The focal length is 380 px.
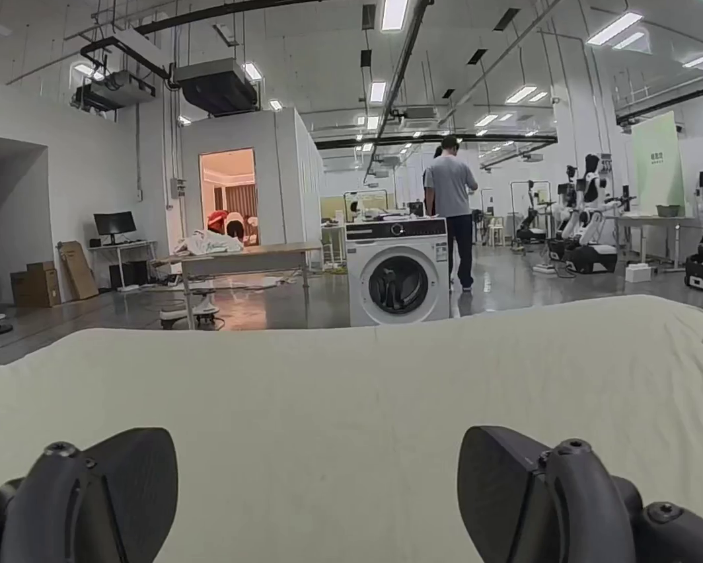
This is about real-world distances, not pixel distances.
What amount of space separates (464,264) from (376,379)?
3.38 metres

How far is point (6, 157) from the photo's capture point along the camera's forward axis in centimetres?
372.4

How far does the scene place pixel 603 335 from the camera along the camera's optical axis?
0.78m

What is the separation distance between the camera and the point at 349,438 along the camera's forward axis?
0.51 m

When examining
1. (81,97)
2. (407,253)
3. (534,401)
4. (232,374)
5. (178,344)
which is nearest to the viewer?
(534,401)

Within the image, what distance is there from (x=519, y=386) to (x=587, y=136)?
7319 mm

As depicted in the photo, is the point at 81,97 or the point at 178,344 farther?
the point at 81,97

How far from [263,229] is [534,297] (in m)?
5.00

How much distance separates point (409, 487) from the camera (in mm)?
396

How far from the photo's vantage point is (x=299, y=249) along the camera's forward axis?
2036 millimetres

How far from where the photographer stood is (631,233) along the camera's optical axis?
17.895 feet

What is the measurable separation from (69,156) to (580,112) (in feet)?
29.21

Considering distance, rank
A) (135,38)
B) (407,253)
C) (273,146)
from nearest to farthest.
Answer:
(407,253)
(135,38)
(273,146)

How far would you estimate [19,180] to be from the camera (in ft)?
12.98

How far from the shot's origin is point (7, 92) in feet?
9.91

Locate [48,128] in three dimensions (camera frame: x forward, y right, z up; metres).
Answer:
(3.894, -4.342, 2.191)

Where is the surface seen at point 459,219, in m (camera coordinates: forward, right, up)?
(3.738, 1.120, 0.622)

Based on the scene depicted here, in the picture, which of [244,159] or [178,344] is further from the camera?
[244,159]

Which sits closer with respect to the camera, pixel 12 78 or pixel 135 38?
pixel 135 38

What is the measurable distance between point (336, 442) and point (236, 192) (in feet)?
23.66

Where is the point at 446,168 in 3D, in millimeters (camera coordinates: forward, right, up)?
(3649, 990, 1141)

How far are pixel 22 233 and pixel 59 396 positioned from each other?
563.0 centimetres

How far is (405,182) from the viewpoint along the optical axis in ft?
26.67
